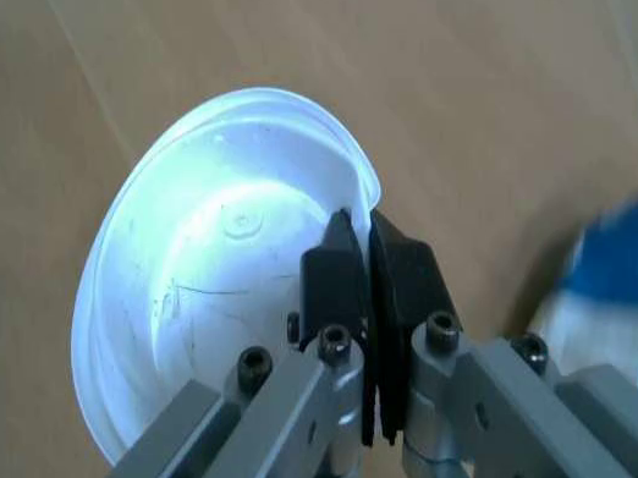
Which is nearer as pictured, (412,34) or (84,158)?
(84,158)

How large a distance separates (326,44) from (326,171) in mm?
149

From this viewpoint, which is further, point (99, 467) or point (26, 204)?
point (26, 204)

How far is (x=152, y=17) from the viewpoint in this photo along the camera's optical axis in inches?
10.40

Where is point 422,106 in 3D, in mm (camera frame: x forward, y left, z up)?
(262, -69, 66)

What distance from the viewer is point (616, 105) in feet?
0.936

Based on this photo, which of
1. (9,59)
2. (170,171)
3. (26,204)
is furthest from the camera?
(9,59)

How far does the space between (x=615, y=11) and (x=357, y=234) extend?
33.8 cm

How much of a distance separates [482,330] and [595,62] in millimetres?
209

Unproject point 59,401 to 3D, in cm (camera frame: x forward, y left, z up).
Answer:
(17.2, 11.6, -5.4)

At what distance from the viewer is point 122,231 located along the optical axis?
0.140 m

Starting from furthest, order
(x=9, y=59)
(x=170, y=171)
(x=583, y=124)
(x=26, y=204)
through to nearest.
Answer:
(x=583, y=124) > (x=9, y=59) > (x=26, y=204) > (x=170, y=171)

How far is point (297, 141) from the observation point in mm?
149

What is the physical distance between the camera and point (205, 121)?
0.148 meters

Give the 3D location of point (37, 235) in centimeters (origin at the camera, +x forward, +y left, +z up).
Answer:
(19.8, 14.5, 0.1)

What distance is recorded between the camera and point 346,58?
27.1 cm

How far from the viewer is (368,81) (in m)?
0.265

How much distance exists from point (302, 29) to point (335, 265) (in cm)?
20.3

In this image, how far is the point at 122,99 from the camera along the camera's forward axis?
0.774 ft

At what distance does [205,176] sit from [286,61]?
13.4cm

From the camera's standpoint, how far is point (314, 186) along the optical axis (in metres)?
0.153

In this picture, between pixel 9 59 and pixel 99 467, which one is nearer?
pixel 99 467

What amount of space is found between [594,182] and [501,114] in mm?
67
